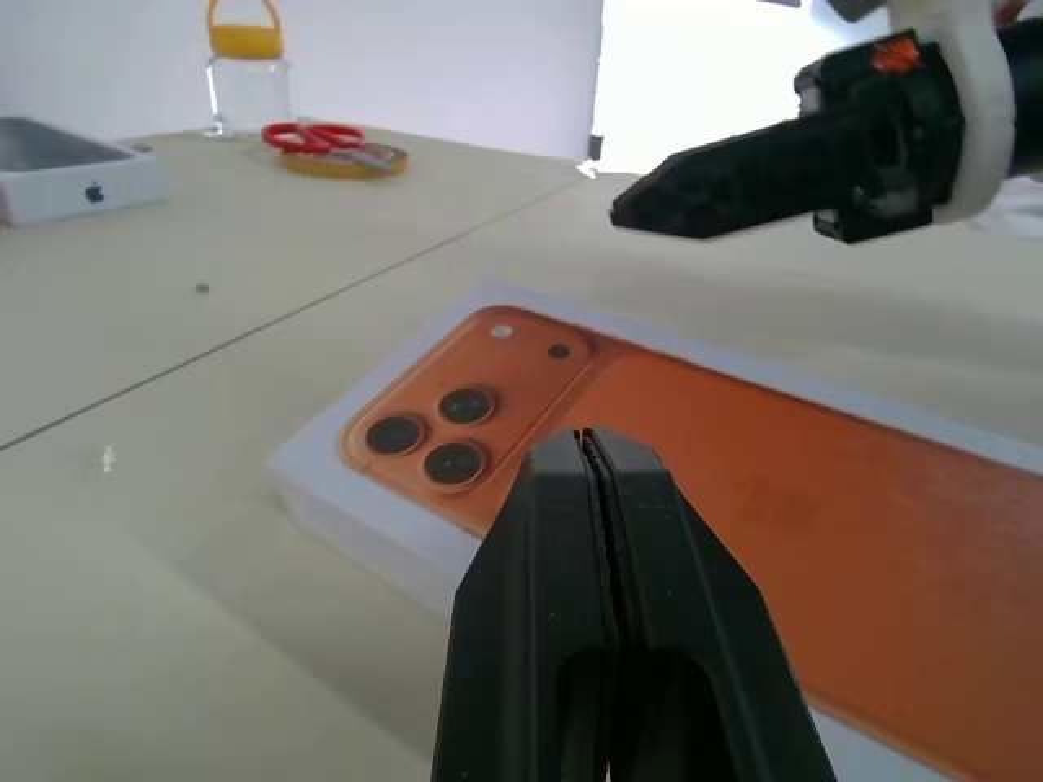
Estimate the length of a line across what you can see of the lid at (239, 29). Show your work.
Actual size ~ 6.4 cm
Endpoints: (209, 29), (281, 29)
Apparent size = 281 - 209 = 72 px
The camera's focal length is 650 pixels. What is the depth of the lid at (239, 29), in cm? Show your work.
Depth = focal length * actual size / apparent size = 650 * 6.4 / 72 = 57.8 cm
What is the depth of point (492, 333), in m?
0.21
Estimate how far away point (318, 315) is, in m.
0.29
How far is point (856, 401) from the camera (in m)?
0.18
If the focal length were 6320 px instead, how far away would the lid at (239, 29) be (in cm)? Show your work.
Depth = focal length * actual size / apparent size = 6320 * 6.4 / 72 = 561.8 cm
